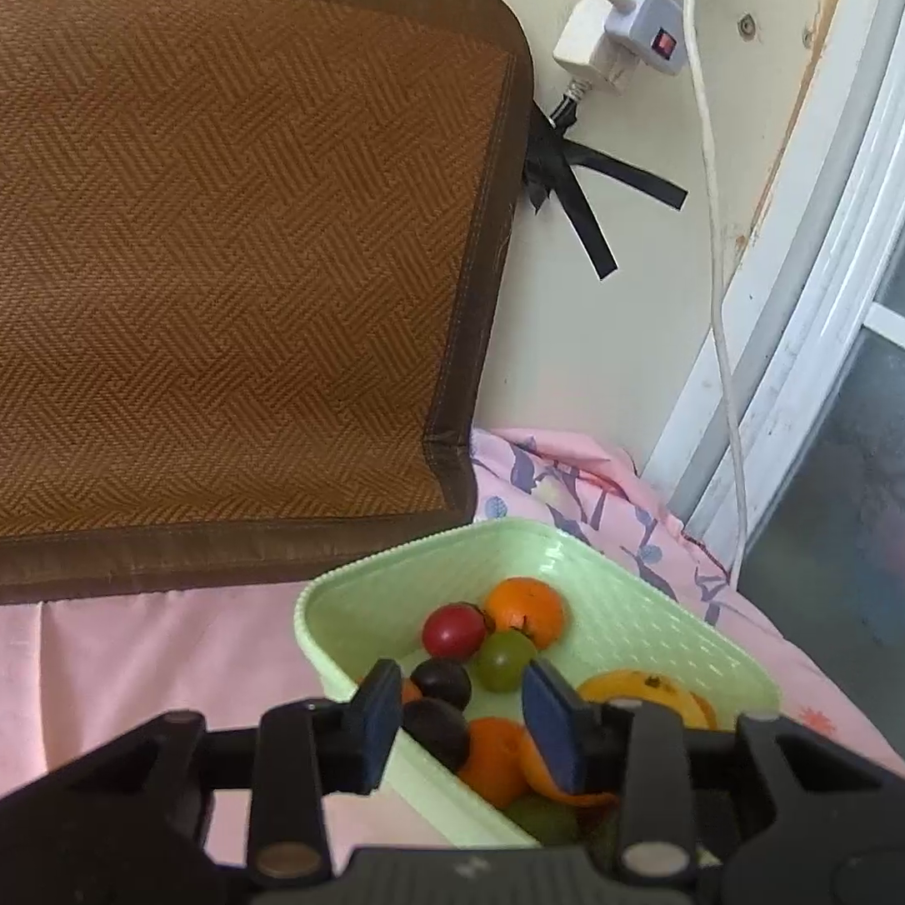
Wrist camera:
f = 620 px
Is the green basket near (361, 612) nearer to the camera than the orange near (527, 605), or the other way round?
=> the green basket
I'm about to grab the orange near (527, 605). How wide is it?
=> I'd put it at 4.0 cm.
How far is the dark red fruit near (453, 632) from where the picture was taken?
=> Maybe 27.8 cm.
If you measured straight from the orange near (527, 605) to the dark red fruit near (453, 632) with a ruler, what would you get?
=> About 4.2 cm, straight-line.
